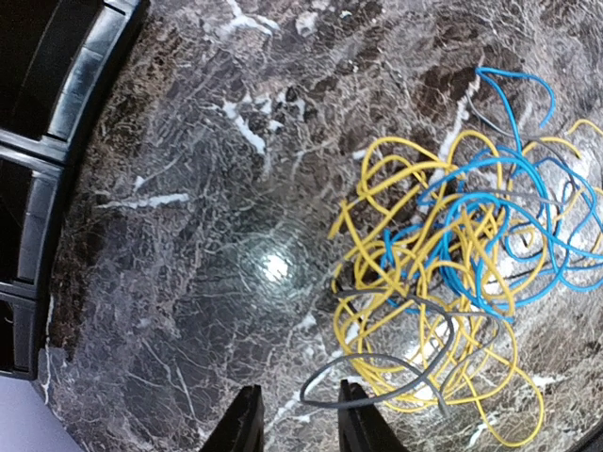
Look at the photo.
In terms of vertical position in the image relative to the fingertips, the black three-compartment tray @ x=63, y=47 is further up.
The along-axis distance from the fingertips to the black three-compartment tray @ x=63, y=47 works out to 19 centimeters.
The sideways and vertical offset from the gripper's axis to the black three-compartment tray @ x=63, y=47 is 21 centimeters left and 15 centimeters up.
